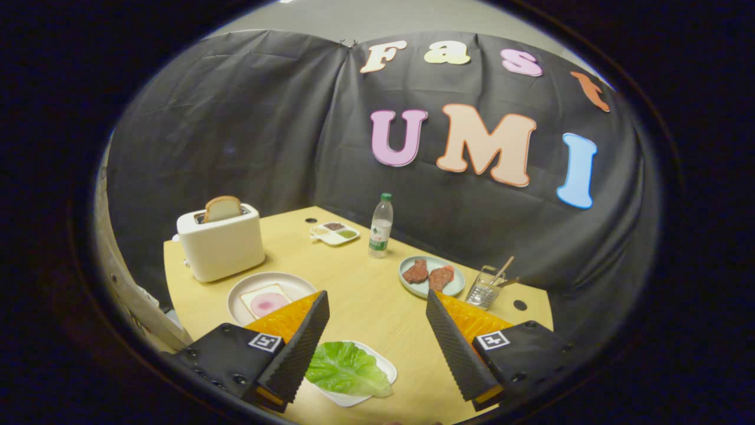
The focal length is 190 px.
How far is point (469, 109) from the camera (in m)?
0.566
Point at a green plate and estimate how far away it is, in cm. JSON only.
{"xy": [412, 287], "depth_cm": 46.2}
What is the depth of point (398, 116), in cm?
75.0
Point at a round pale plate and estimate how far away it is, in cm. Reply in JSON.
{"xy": [236, 302], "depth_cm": 28.1}
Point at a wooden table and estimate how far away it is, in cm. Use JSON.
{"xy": [365, 301], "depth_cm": 42.8}
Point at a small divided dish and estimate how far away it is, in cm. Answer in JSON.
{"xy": [335, 233], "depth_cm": 70.9}
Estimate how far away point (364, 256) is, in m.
0.618
